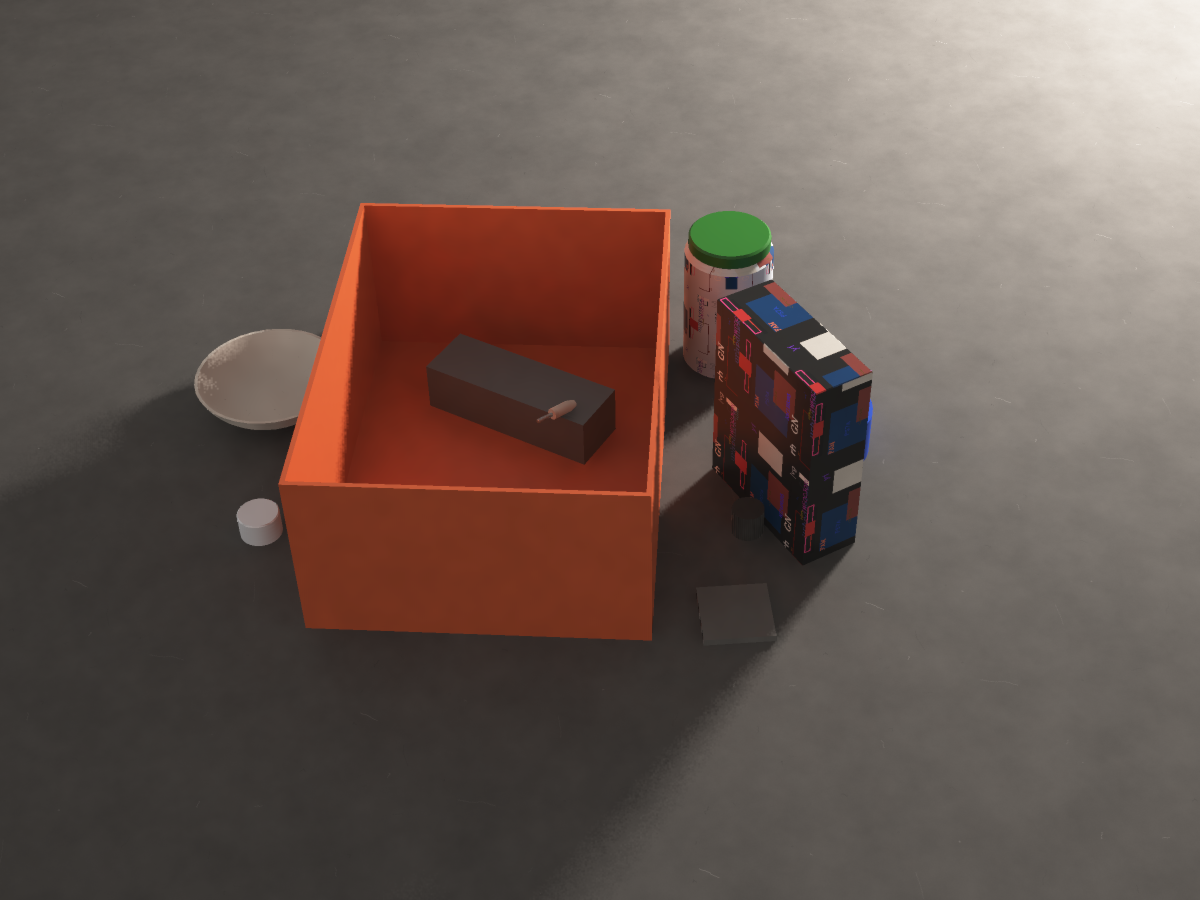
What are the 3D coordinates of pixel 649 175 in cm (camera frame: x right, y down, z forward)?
(5.7, -31.7, 206.4)

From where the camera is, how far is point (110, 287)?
1923mm

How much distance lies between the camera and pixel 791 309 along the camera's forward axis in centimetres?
154.3

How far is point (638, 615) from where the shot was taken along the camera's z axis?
4.954ft

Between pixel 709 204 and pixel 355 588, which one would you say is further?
pixel 709 204

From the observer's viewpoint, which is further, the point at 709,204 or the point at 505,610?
the point at 709,204

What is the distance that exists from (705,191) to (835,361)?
1.955ft

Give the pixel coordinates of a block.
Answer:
(521, 398)

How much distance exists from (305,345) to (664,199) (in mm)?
469

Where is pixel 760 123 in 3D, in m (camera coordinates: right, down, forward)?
(0.192, -0.391, 2.143)

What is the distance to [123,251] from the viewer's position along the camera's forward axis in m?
1.97

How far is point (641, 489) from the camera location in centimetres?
166.6

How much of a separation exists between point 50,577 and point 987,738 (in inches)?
32.62

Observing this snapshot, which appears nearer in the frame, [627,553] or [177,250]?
[627,553]

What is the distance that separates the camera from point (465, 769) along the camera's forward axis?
1.43m

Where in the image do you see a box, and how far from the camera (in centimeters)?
(789, 419), 151.5 centimeters

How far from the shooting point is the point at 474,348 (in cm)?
174.8

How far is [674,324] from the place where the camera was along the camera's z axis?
1.86 metres

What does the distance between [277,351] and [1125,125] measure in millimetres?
1042
